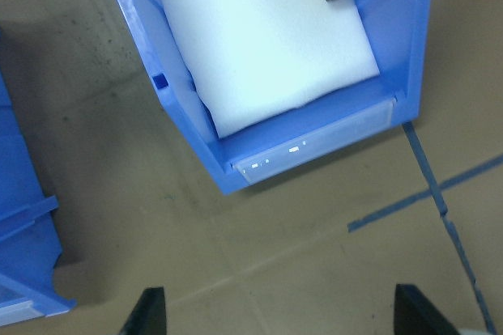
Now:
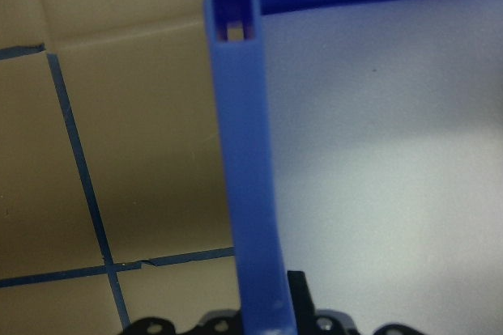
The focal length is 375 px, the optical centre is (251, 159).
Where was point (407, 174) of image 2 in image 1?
out of view
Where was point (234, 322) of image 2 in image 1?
on the gripper
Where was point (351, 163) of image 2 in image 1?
out of view
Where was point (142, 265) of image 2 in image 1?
out of view
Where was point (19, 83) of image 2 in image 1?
out of view
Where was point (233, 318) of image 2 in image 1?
on the gripper
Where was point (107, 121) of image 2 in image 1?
out of view
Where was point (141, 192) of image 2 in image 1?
out of view
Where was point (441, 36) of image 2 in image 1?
out of view
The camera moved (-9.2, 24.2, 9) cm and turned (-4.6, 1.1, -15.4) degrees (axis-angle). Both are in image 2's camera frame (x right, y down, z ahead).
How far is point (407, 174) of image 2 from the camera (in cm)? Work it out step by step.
Same point in image 1: out of view, so can't triangulate
Estimated depth ≈ 22.3 cm
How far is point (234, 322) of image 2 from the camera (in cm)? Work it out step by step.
Same point in image 1: it moves with the camera, so can't triangulate
Estimated depth ≈ 11.5 cm
